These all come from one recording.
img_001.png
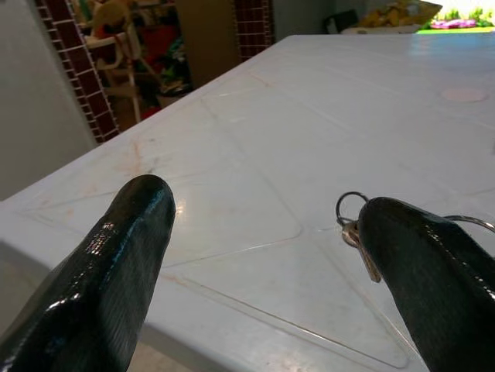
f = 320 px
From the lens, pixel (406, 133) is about 33.2 cm away.
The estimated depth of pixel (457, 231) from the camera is 7.1 cm.
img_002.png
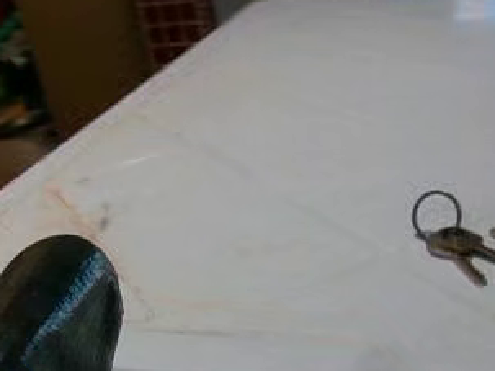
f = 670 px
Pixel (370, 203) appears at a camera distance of 39.9 cm.
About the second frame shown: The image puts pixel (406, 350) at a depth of 27.4 cm.
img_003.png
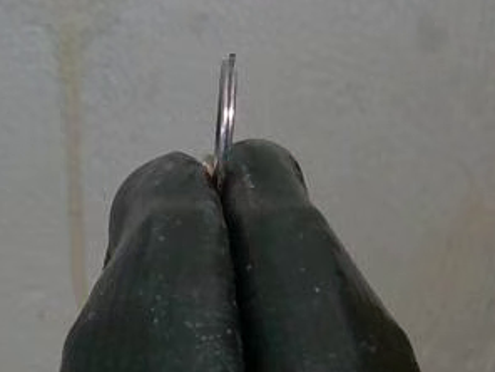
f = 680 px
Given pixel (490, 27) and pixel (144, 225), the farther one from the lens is pixel (490, 27).
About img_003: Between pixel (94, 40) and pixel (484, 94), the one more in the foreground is pixel (94, 40).
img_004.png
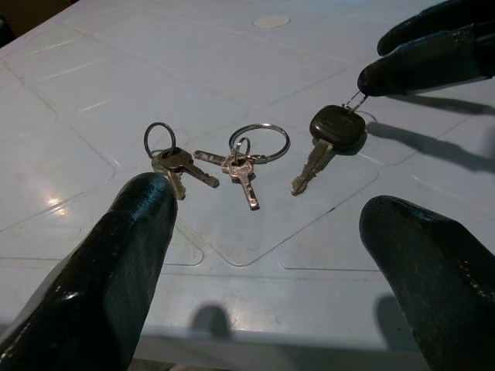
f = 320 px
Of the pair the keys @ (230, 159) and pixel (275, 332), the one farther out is the keys @ (230, 159).
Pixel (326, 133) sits 20.7 cm from the camera.
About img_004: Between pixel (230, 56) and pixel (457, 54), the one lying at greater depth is pixel (230, 56).
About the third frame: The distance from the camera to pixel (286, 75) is 33.5 cm.
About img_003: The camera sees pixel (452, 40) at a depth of 34.3 cm.
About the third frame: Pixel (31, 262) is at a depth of 36.2 cm.
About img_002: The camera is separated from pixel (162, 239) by 40.5 cm.
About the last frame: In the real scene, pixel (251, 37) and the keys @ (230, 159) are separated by 23.7 cm, point to point.
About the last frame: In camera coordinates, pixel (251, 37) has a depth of 38.4 cm.
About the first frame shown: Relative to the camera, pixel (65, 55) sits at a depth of 70.7 cm.
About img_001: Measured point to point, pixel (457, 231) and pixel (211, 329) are 14.3 cm apart.
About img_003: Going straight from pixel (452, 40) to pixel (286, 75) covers 8.3 cm.
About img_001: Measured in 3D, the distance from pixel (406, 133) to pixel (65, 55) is 72.6 cm.
